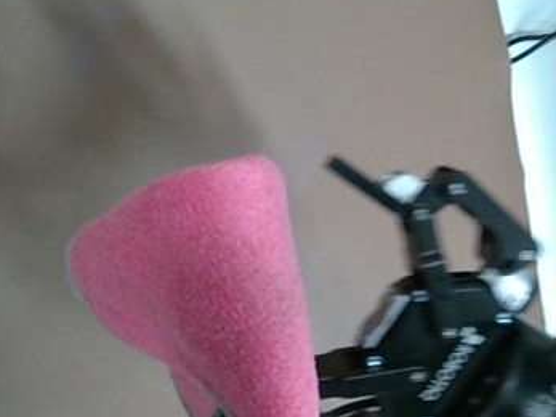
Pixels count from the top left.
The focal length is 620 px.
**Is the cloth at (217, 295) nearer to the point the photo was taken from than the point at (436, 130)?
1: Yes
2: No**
1

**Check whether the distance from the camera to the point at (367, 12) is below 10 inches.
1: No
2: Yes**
1

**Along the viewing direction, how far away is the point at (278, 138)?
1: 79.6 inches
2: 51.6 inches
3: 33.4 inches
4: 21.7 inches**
4

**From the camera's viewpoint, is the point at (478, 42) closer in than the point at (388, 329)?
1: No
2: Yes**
1

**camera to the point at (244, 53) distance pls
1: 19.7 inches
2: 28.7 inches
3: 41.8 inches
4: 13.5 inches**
1

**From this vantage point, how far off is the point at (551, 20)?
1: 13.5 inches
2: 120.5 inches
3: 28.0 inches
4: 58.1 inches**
3

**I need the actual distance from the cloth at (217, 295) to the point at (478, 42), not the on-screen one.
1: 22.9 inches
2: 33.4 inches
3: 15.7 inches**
1

